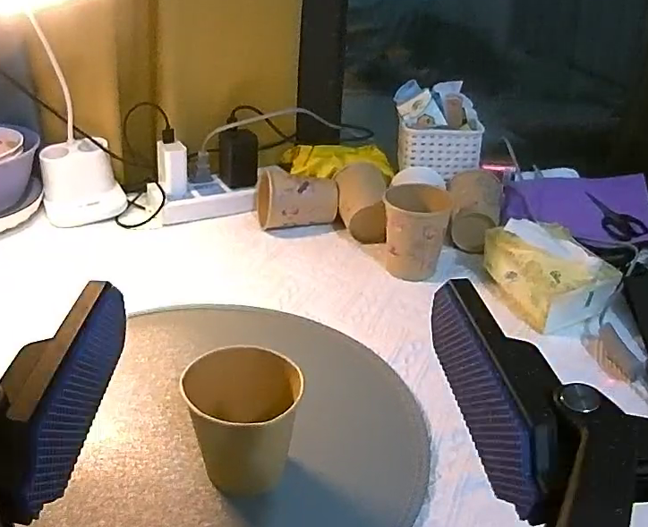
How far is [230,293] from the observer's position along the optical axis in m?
0.535

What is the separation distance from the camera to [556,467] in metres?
0.074

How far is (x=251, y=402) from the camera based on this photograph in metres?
0.348

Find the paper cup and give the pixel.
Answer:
(241,418)

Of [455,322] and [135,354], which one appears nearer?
[455,322]

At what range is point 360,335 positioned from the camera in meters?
0.488

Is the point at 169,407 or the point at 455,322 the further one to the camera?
the point at 169,407

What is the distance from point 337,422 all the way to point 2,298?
0.335 meters

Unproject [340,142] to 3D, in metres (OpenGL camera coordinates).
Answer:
(0.024, 0.169, -0.764)

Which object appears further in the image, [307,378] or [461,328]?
[307,378]

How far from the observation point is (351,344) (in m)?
0.473

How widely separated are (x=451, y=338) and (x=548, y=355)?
1.285 feet

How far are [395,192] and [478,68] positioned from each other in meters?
0.408

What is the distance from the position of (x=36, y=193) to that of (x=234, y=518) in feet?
1.586

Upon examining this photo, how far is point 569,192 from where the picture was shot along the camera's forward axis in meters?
0.657

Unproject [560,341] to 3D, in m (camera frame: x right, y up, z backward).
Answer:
(0.215, -0.079, -0.473)

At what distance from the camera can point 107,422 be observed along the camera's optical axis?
36.8 centimetres

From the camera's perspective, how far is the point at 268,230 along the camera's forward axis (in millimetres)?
649
